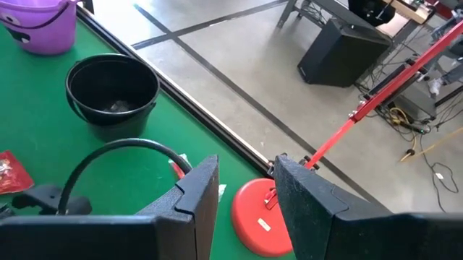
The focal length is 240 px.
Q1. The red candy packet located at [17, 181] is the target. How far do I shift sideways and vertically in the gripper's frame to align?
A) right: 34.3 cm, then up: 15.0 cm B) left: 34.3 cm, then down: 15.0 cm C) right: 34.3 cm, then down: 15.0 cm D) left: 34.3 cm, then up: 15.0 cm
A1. B

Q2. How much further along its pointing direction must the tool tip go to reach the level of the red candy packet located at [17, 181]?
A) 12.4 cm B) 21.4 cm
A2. B

